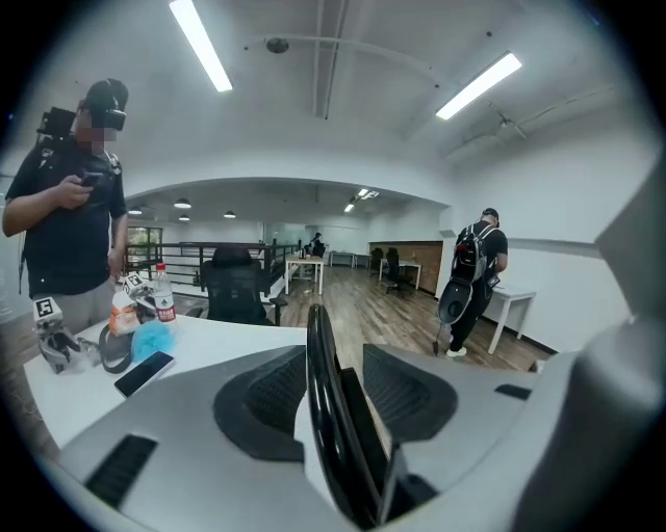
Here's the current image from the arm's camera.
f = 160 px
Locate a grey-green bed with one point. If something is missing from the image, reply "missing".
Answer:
missing
Give the pixel coordinates of a backpack. If something is missing from the image, reply "missing".
Answer:
(472, 270)
In three-dimensional space, how far apart are the point at (469, 214) and the point at (265, 343)? Use m. Just the number.
Answer:
3.76
